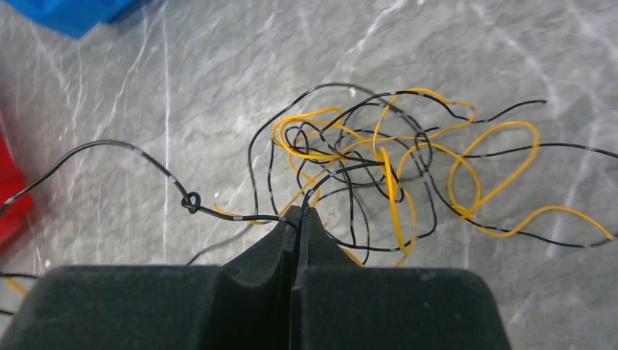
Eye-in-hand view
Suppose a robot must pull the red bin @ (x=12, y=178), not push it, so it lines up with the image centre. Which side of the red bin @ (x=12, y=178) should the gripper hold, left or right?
right
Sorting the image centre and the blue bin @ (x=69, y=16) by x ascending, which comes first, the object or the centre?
the object
